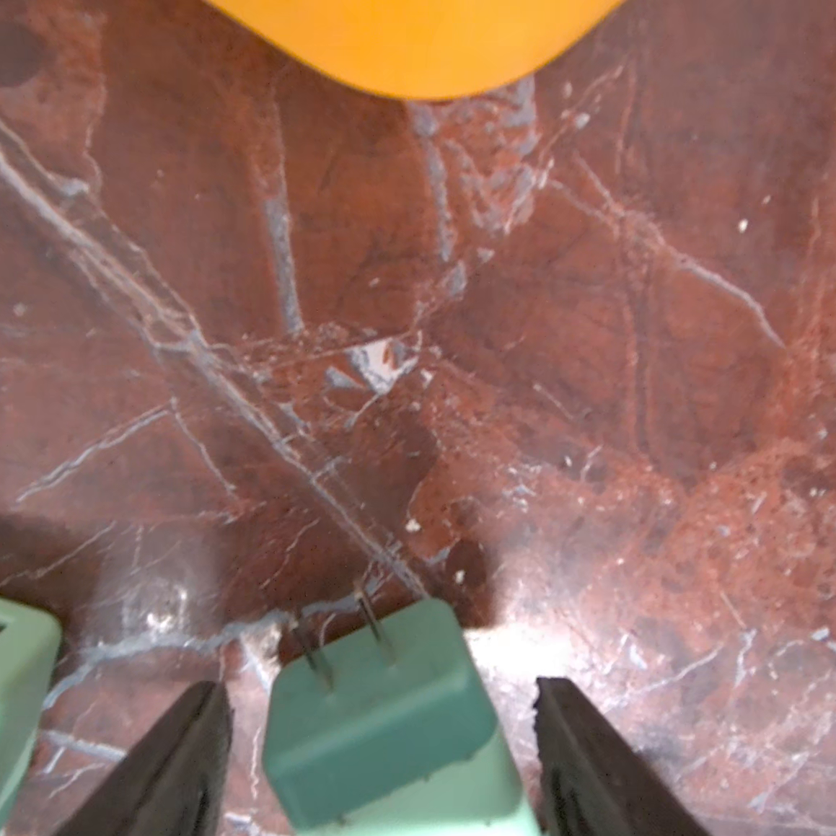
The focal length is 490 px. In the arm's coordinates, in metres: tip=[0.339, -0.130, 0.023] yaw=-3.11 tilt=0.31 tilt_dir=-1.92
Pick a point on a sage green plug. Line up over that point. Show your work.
Sage green plug: at (387, 720)
Going straight down, the gripper lands at: (380, 704)
Gap right in the picture ~ -0.001 m
Gap up in the picture ~ 0.006 m (as if seen from straight overhead; perspective puts the point's pixel below the landing spot)
Picture right, in the arm's axes = (cos(yaw), sin(yaw)) = (cos(-3.11), sin(-3.11)) = (-1.000, -0.032)
Picture up, in the arm's axes = (-sin(yaw), cos(yaw)) = (0.032, -1.000)
Move = gap right * picture right + gap up * picture up = -0.001 * (-1.000, -0.032) + 0.006 * (0.032, -1.000) = (0.001, -0.006) m
Target = tip + move = (0.339, -0.130) + (0.001, -0.006) = (0.340, -0.136) m
Length of the move = sqrt(0.001**2 + (-0.006)**2) = 0.006 m
Already lined up (within 0.02 m)? 0.006 < 0.02, so yes
